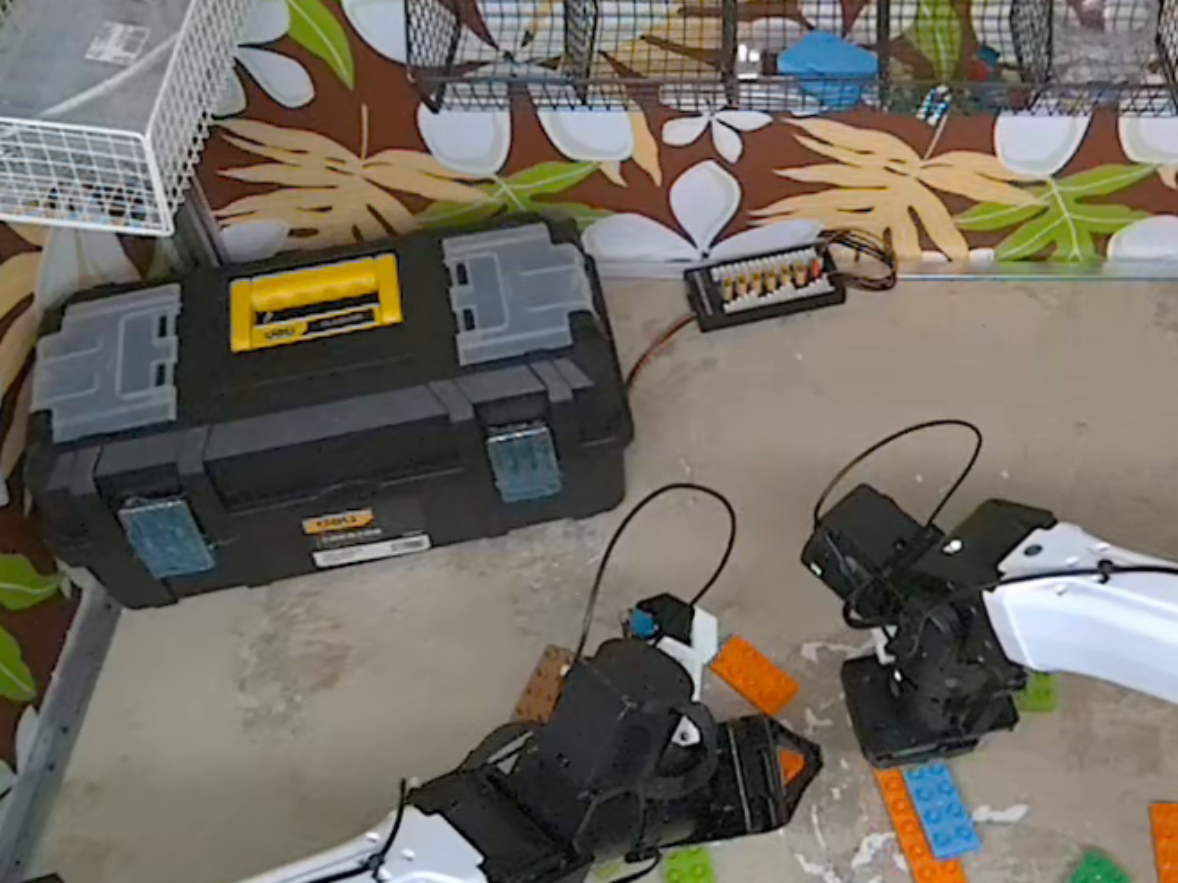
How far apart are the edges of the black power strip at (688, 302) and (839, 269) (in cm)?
14.3
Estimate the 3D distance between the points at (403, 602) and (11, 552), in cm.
27.7
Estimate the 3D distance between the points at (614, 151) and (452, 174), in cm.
15.0
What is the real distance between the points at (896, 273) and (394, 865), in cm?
78.6
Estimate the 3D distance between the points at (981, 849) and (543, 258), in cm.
53.1
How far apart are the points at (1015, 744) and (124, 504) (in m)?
0.646
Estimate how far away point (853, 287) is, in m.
1.206
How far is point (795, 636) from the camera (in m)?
0.995
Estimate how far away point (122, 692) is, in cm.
98.2
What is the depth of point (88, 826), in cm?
90.9
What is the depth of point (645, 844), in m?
0.729
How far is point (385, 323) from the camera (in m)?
0.954
